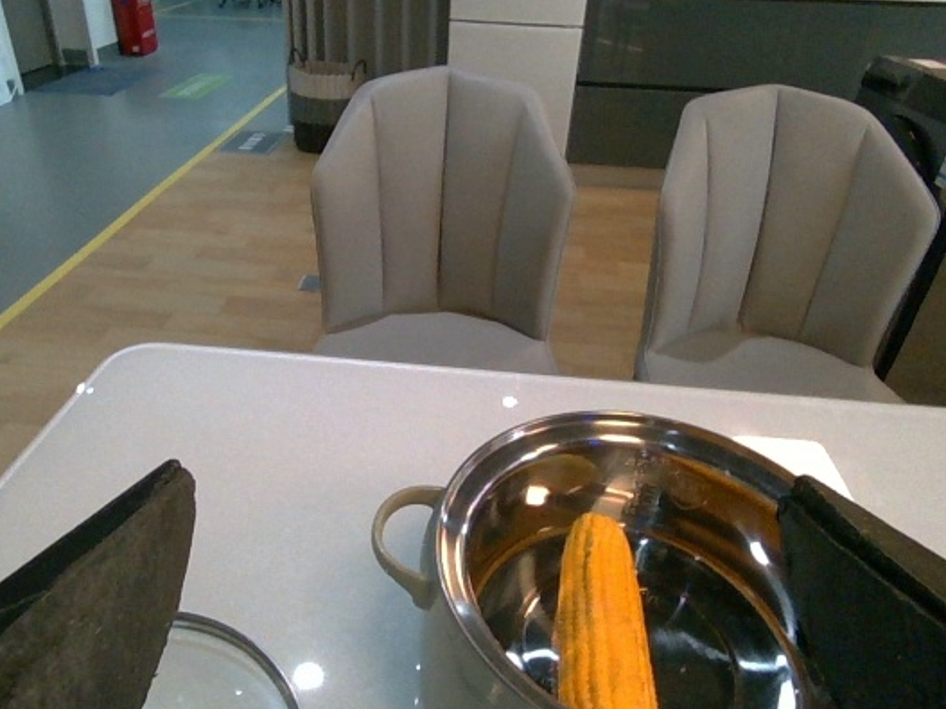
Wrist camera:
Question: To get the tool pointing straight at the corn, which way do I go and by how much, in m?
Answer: 0.084 m to the right, 0.255 m down

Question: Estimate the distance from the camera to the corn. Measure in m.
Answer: ~0.354 m

